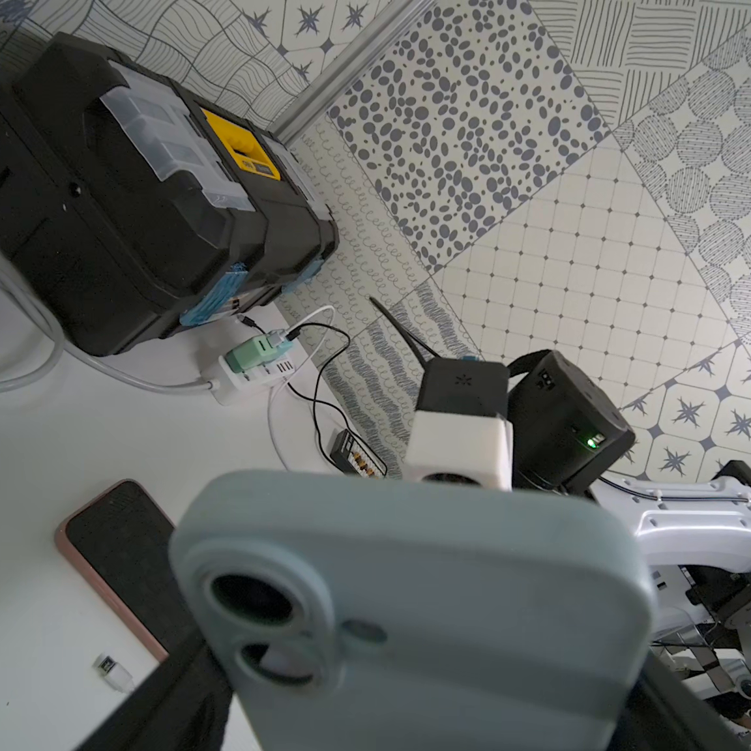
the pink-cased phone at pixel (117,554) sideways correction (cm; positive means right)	-21.0
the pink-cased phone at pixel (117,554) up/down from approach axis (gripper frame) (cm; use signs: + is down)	15.8
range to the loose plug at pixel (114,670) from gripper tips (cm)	29.4
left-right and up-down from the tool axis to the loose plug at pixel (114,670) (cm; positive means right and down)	(-19.1, 19.5)
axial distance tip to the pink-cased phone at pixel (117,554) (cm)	16.6
